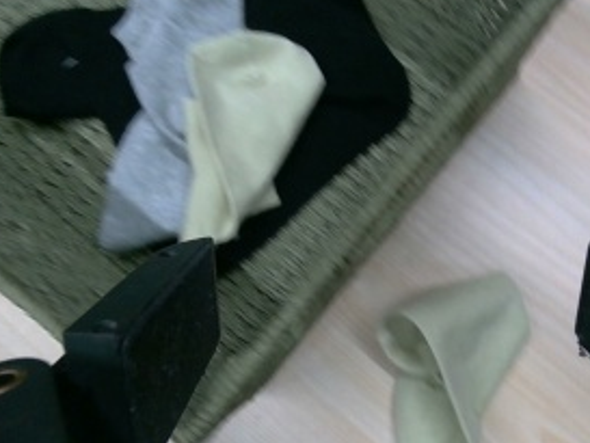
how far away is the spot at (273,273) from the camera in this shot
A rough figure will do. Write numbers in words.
twenty-eight centimetres
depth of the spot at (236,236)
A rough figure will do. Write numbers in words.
twenty-eight centimetres
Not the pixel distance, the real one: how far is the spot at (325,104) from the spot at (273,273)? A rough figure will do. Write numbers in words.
eleven centimetres
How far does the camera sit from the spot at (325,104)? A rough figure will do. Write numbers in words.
twenty-nine centimetres
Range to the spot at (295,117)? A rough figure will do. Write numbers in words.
twenty-eight centimetres
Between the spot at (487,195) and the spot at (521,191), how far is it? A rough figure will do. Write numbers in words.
two centimetres
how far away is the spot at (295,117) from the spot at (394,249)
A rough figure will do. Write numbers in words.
ten centimetres
